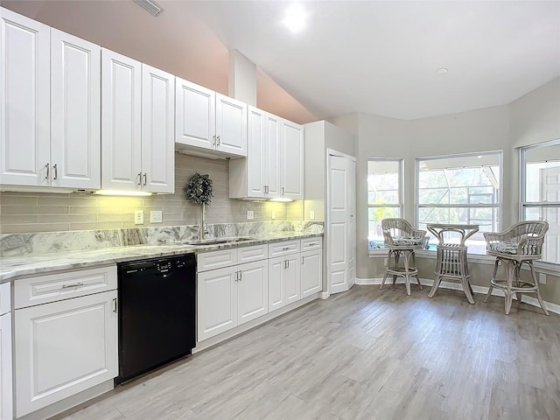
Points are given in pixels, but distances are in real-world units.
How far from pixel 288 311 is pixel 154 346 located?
172 cm

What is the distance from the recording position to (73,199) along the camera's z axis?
2.31 metres

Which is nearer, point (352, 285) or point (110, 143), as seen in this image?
point (110, 143)

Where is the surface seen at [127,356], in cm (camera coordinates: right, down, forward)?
(-106, 102, 203)

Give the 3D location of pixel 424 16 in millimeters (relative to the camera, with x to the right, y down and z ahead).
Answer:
(1348, -1804, 2721)

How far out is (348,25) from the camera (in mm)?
2949

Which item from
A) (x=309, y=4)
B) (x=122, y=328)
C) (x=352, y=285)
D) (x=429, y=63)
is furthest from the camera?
(x=352, y=285)

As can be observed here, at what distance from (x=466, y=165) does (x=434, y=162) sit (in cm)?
47

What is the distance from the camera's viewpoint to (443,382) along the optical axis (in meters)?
2.10

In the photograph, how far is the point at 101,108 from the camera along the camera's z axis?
2148 millimetres

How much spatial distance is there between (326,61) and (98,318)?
3.49m

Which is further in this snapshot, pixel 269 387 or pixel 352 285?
pixel 352 285

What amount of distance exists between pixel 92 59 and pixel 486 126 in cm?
499

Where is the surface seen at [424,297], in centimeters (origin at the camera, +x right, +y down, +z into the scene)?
(203, 123, 410)

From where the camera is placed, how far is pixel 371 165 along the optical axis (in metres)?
4.98

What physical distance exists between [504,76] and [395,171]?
1926mm

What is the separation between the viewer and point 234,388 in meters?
2.05

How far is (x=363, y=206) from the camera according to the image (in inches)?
191

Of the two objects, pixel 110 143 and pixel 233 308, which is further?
pixel 233 308

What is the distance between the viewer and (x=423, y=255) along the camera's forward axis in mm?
4859

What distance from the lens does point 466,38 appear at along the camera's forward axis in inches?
116

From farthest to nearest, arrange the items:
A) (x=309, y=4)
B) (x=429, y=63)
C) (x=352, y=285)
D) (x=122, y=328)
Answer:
(x=352, y=285), (x=429, y=63), (x=309, y=4), (x=122, y=328)

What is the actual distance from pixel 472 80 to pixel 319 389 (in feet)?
13.1
